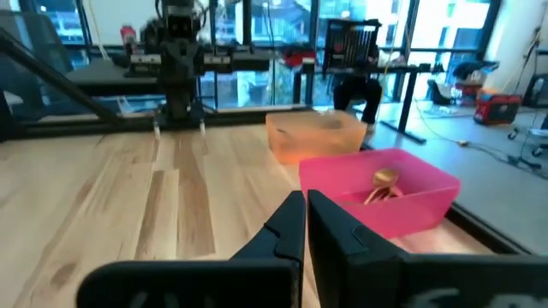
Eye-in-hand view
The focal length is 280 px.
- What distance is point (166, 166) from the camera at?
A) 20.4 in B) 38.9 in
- A) 20.4 in
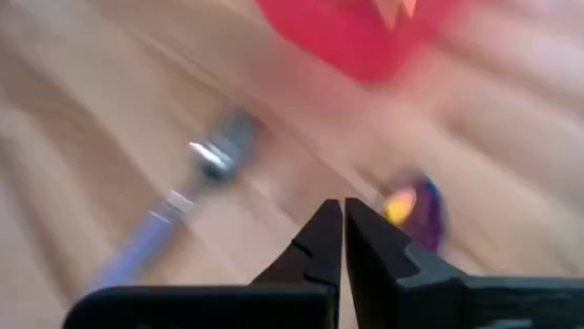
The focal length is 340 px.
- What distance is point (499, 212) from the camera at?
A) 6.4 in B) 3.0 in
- A) 6.4 in
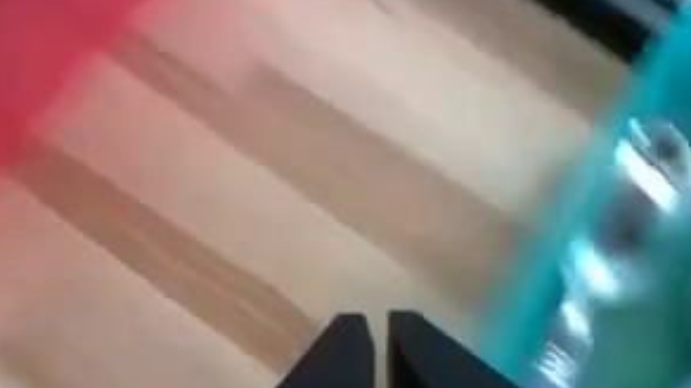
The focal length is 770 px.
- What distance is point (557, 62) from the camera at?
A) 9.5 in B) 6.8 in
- A) 9.5 in
